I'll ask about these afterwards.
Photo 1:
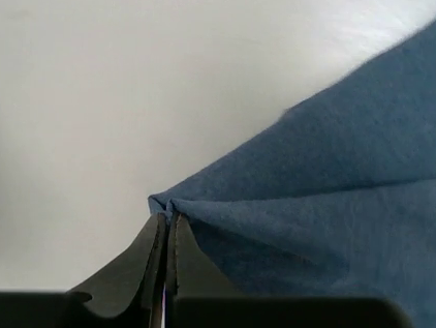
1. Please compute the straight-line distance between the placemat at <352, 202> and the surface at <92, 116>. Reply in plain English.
Measured in 3D, the distance from the placemat at <352, 202> to the surface at <92, 116> is 185 millimetres.
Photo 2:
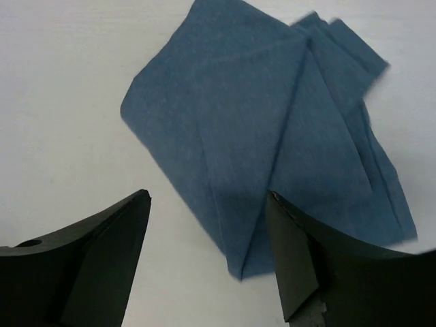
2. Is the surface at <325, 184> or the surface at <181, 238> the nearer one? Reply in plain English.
Comparing the surface at <325, 184> and the surface at <181, 238>, the smaller distance from the camera belongs to the surface at <325, 184>.
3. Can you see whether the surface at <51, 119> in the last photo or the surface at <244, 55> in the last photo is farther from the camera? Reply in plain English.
As for the surface at <51, 119> in the last photo and the surface at <244, 55> in the last photo, the farther away is the surface at <51, 119> in the last photo.
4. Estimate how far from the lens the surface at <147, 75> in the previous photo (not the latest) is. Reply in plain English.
The surface at <147, 75> in the previous photo (not the latest) is at a depth of 266 millimetres.
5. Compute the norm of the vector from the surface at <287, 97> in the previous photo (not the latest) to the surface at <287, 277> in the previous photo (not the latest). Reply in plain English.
The segment joining the surface at <287, 97> in the previous photo (not the latest) and the surface at <287, 277> in the previous photo (not the latest) has a length of 103 millimetres.
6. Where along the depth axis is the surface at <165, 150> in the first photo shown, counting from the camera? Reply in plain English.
The depth of the surface at <165, 150> in the first photo shown is 266 millimetres.
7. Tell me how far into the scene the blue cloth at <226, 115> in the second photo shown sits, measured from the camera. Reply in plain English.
Looking through the camera, the blue cloth at <226, 115> in the second photo shown is about 217 millimetres away.
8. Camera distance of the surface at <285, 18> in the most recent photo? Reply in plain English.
From where the picture was taken, the surface at <285, 18> in the most recent photo is about 215 millimetres away.
